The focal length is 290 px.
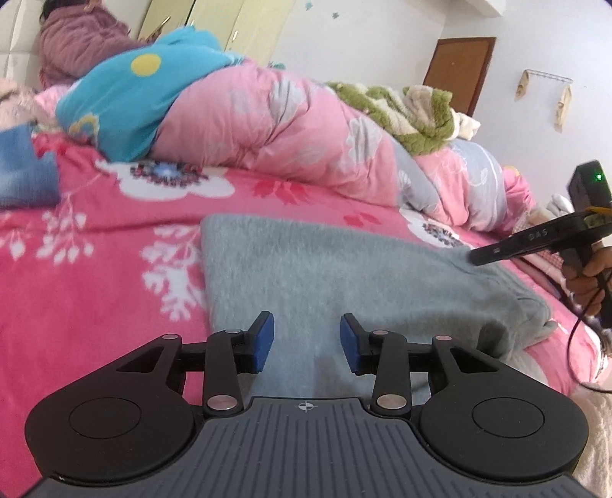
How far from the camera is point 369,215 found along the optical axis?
1.904 ft

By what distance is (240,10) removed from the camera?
150.4 cm

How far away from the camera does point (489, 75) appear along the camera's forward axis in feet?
5.617

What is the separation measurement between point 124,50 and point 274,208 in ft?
2.107

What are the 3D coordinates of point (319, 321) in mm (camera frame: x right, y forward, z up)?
(9, 204, -50)

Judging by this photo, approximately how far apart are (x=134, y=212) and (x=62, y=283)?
0.457ft

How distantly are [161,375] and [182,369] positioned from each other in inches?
0.69

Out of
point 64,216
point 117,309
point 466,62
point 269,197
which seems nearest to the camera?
point 117,309

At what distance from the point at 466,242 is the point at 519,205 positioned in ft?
1.321

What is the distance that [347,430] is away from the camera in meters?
0.051

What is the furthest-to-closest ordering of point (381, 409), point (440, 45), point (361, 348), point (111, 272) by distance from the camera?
1. point (440, 45)
2. point (111, 272)
3. point (361, 348)
4. point (381, 409)

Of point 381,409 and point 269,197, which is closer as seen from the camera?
point 381,409

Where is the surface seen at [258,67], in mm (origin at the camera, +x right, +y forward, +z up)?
(-102, 510, 391)

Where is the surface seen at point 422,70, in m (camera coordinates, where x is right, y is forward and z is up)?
(1.231, 2.443, 1.942)

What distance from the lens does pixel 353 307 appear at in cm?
22.9

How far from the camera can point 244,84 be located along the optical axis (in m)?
0.459

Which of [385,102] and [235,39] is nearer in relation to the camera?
[385,102]

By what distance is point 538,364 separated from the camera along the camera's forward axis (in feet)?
0.838

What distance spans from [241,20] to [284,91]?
5.903ft

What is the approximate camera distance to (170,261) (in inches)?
8.84

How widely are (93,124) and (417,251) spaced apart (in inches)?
21.55

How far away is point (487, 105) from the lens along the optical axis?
69.96 inches

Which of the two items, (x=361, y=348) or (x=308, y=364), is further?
(x=308, y=364)
